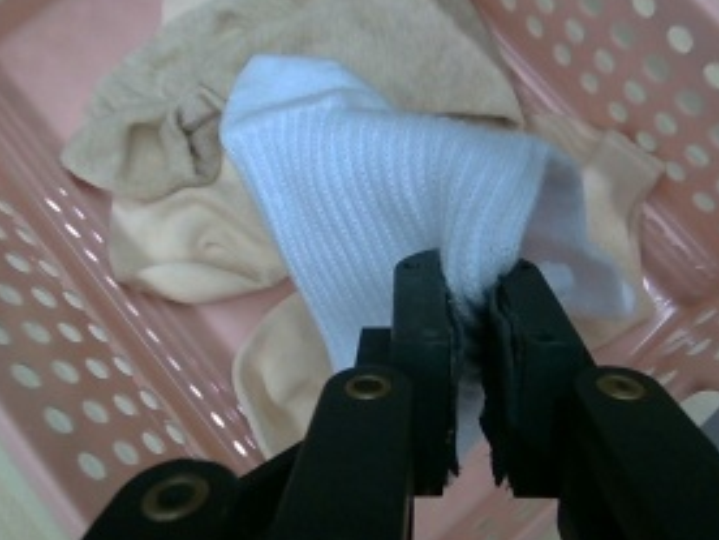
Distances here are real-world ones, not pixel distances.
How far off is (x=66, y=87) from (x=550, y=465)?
24.6 cm

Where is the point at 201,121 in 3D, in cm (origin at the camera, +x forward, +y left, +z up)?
(21.8, 5.9, 5.6)

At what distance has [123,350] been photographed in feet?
0.707

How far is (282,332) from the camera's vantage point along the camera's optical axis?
21.1 centimetres

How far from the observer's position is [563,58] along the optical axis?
0.205 metres

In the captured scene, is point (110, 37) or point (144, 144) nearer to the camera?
point (144, 144)

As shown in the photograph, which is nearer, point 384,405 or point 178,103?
point 384,405

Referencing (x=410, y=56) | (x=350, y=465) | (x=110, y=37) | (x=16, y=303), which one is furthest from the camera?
(x=110, y=37)

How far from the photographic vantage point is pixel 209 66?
21.7 centimetres

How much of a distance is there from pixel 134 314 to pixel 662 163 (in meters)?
0.206

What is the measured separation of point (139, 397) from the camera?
0.197 meters

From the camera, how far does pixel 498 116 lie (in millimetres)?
205

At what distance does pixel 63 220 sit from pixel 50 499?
5.12 inches

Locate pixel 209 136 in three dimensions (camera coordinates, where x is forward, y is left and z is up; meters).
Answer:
(0.223, 0.057, 0.051)

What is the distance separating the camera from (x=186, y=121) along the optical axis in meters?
0.217

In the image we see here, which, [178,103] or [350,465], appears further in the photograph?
[178,103]

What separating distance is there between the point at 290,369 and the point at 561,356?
0.148 metres

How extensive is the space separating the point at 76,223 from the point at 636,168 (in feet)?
0.709

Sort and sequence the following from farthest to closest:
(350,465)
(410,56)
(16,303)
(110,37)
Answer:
(110,37), (410,56), (16,303), (350,465)

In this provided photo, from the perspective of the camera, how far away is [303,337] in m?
0.210

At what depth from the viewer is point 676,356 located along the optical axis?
0.583ft

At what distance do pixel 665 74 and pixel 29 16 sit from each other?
249 millimetres

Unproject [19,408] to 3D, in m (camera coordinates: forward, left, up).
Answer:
(0.147, 0.083, -0.034)
